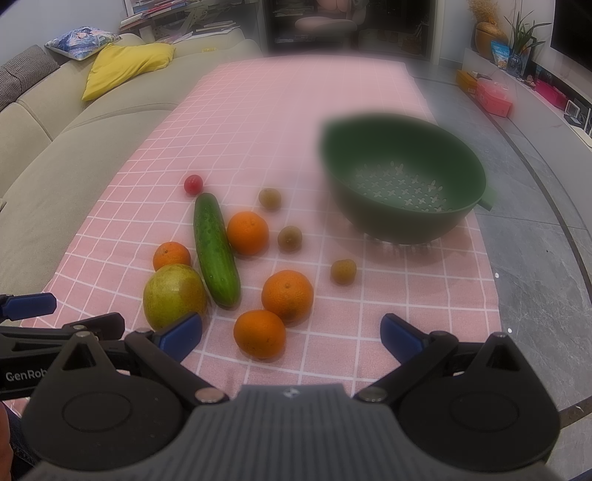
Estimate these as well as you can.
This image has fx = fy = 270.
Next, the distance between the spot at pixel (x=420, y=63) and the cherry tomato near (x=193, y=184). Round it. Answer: ~286 cm
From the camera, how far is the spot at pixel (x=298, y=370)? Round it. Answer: ~23 cm
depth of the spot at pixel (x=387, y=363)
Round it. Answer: ~23 cm
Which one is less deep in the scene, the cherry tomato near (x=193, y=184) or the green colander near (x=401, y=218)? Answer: the green colander
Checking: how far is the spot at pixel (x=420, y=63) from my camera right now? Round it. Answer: ~210 cm
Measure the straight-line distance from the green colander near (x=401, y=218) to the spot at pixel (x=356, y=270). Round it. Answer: ~7 cm
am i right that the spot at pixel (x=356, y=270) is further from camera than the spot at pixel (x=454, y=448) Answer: yes
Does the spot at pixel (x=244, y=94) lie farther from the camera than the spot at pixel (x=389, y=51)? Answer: no
